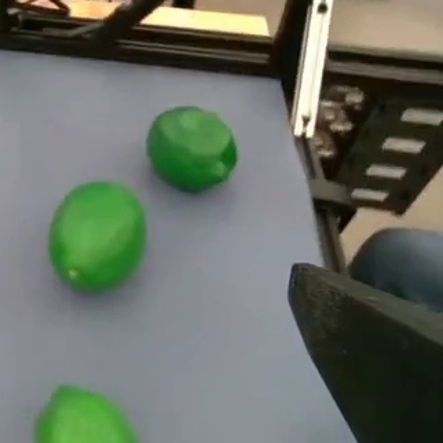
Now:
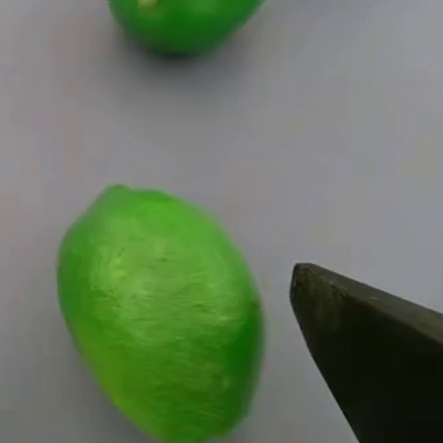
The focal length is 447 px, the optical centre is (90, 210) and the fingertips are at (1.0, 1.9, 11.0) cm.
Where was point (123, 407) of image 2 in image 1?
out of view
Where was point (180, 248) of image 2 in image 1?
[95, 424]
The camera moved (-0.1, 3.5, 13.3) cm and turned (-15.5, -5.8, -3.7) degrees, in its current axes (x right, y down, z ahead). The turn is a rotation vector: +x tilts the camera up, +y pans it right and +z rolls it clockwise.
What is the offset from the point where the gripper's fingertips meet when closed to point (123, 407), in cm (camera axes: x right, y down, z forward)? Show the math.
Match in image 1: out of view, so can't triangulate
Estimated depth ≈ 10.8 cm
Right of the camera = (x - centre x) × depth / focal length = (123 - 90) × 10.8 / 447 = 0.8 cm
Down from the camera = (y - centre y) × depth / focal length = (407 - 210) × 10.8 / 447 = 4.8 cm
From the fingertips = (right, down, depth) - fingertips = (0.8, 4.8, 10.8) - (1.0, 1.9, 11.0) = (-0.2, 2.9, -0.2) cm
If I closed now, would that point be between the fingertips? no
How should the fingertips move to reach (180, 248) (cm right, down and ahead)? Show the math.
Match in image 1: (95, 424)
Lens distortion: small
With the camera's turn undone = (95, 424) rotated by (15.5, 5.8, 3.7) degrees = (129, 291)
Shift in x = 129 - 180 = -51 px
Pixels from centre = 129 - 90 = 39 px
Depth = (focal length × move right - pixels from centre × move ahead) / shift = (447 × (-0.1) - 39 × 13.3) / (-51) = (-44.7 - 518.7) / (-51) = -563.4 / (-51) = 11.0 cm
Right of the camera = (x - centre x) × depth / focal length = (180 - 90) × 11.0 / 447 = 2.2 cm
Down from the camera = (y - centre y) × depth / focal length = (248 - 210) × 11.0 / 447 = 0.9 cm
From the fingertips = (right, down, depth) - fingertips = (2.2, 0.9, 11.0) - (1.0, 1.9, 11.0) = (1.2, -1.0, 0.0) cm
If I closed now, would that point be between the fingertips? yes
